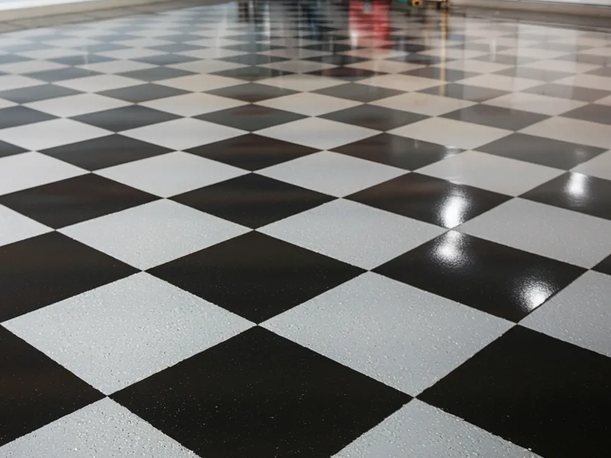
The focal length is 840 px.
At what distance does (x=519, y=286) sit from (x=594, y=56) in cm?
371

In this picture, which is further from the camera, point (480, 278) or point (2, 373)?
point (480, 278)

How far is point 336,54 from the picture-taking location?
542 cm

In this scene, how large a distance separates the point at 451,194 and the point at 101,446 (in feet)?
5.17

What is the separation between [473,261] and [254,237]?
1.92ft

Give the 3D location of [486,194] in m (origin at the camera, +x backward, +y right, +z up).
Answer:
(-2.66, 0.56, 0.11)

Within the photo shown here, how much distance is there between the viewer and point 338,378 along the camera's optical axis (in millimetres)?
1602

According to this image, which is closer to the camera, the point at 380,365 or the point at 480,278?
the point at 380,365

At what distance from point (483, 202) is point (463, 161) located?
0.45 metres

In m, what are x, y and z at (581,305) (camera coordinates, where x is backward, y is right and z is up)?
(-1.92, 0.61, -0.17)

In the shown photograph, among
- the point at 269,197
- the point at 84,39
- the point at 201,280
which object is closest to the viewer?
the point at 201,280

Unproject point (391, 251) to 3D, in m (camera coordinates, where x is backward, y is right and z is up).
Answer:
(-2.20, 0.22, -0.06)

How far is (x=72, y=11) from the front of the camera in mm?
8003

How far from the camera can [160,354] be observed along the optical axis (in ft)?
5.49

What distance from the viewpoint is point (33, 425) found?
143 centimetres

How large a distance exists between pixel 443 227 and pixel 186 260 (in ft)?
2.44

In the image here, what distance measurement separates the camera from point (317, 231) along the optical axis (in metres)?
2.34

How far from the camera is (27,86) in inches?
175

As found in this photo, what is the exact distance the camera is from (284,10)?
7.98 m

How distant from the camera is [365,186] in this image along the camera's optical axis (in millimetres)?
2730

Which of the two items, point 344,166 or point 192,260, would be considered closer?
point 192,260

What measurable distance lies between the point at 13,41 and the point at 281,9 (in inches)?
113

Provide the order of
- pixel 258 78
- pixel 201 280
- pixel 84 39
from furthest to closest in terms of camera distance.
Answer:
pixel 84 39
pixel 258 78
pixel 201 280
